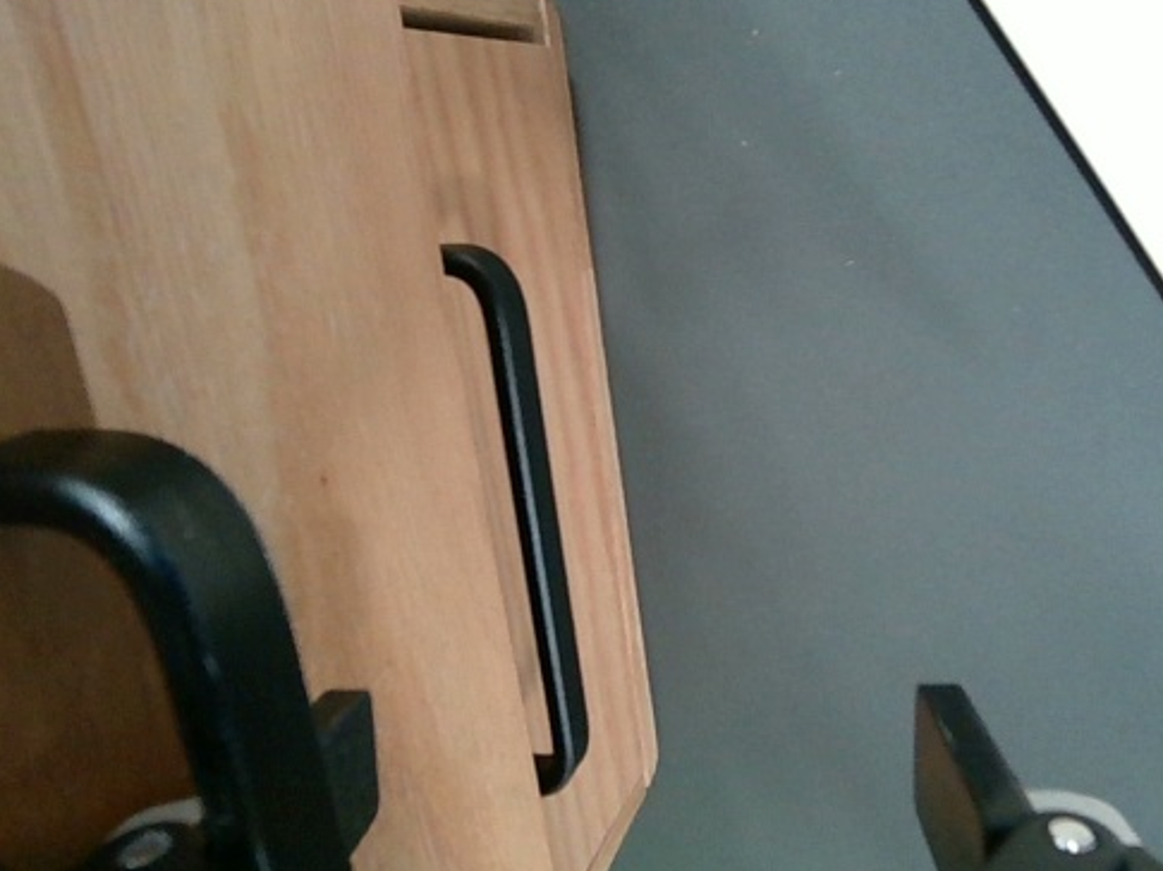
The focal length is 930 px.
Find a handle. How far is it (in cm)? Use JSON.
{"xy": [479, 266], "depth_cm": 24.3}
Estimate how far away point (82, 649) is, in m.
0.122
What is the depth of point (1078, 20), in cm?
29.2
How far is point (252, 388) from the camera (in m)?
0.155
